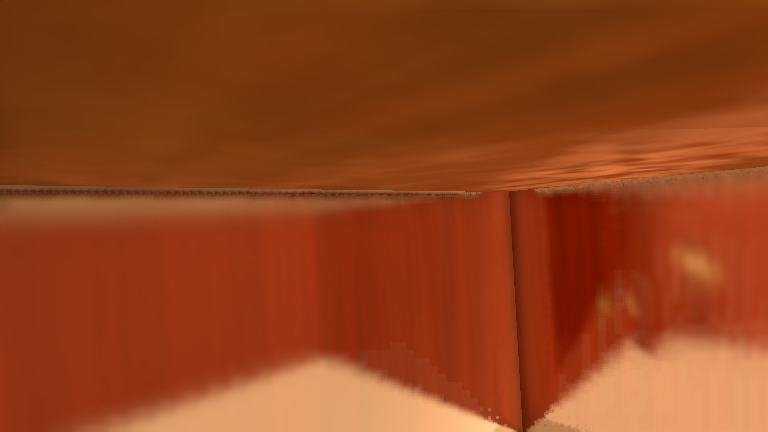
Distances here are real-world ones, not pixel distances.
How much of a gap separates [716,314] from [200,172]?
405mm

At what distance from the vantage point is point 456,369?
38.5 centimetres

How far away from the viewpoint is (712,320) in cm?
33.5

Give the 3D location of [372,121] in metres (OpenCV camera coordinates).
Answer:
(-0.003, -0.022, 0.091)

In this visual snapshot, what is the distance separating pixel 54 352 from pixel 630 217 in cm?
43.5

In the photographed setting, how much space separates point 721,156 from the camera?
0.202 metres

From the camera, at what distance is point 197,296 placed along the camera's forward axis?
0.742 ft

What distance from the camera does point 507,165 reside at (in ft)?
0.625

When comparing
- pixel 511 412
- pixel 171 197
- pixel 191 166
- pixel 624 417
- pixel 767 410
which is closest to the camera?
pixel 191 166

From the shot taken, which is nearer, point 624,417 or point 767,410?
point 767,410

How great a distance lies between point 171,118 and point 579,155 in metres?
0.154

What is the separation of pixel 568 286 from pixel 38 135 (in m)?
0.440

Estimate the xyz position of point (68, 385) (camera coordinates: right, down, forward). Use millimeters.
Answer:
(-147, 79, 186)

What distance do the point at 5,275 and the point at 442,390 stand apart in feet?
1.063

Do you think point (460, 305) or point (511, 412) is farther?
point (511, 412)

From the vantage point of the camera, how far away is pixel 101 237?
19.7cm

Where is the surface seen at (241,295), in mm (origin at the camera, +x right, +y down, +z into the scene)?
(-87, 49, 244)

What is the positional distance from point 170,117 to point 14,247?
157 millimetres

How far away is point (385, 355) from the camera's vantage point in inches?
12.70

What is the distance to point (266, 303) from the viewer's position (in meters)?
0.254

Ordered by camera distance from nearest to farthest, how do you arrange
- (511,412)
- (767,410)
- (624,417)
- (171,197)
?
(171,197)
(767,410)
(624,417)
(511,412)

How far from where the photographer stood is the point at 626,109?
0.304 feet
